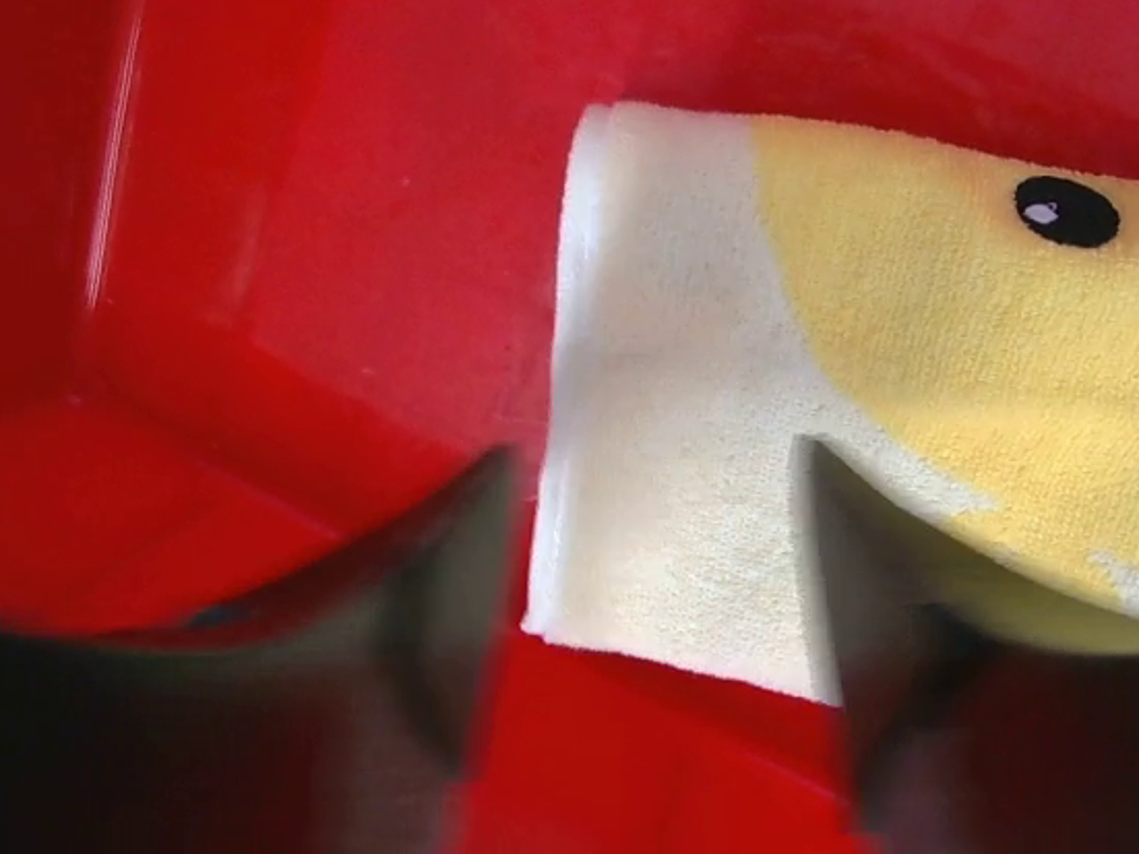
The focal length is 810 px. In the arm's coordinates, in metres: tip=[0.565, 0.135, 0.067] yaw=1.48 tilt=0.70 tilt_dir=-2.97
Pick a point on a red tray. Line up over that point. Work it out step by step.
Red tray: pixel (292, 89)
Going straight down, the gripper lands at: (679, 428)
Error right in the image ≈ -0.096 m
Error up in the image ≈ 0.073 m
Image right, in the arm's axes = (cos(yaw), sin(yaw)) = (cos(1.48), sin(1.48)) = (0.091, 0.996)
Image up, in the arm's axes = (-sin(yaw), cos(yaw)) = (-0.996, 0.091)
Move = error right × image right + error up × image up = -0.096 × (0.091, 0.996) + 0.073 × (-0.996, 0.091) = (-0.081, -0.089) m
New position = tip + move = (0.565, 0.135) + (-0.081, -0.089) = (0.484, 0.046) m
Length of the move = √((-0.081)² + (-0.089)²) = 0.120 m
Lined up before the move (within 0.02 m)? 0.120 ≥ 0.02, so no
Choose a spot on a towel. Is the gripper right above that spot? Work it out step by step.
Towel: pixel (1063, 358)
Going straight down, the gripper lands at: (679, 428)
Error right in the image ≈ 0.074 m
Error up in the image ≈ 0.017 m
Image right, in the arm's axes = (cos(yaw), sin(yaw)) = (cos(1.48), sin(1.48)) = (0.091, 0.996)
Image up, in the arm's axes = (-sin(yaw), cos(yaw)) = (-0.996, 0.091)
Move = error right × image right + error up × image up = 0.074 × (0.091, 0.996) + 0.017 × (-0.996, 0.091) = (-0.010, 0.075) m
New position = tip + move = (0.565, 0.135) + (-0.010, 0.075) = (0.555, 0.210) m
Length of the move = √((-0.010)² + 0.075²) = 0.076 m
Lined up (within 0.02 m)? 0.076 ≥ 0.02, so no
